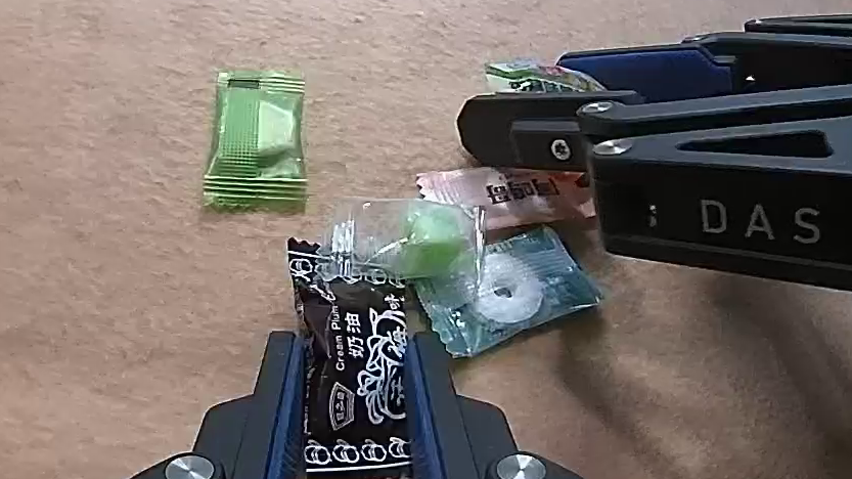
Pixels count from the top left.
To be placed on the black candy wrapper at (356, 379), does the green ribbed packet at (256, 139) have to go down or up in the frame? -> down
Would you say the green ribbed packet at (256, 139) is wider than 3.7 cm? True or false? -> false
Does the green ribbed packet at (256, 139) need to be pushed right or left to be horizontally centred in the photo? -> right
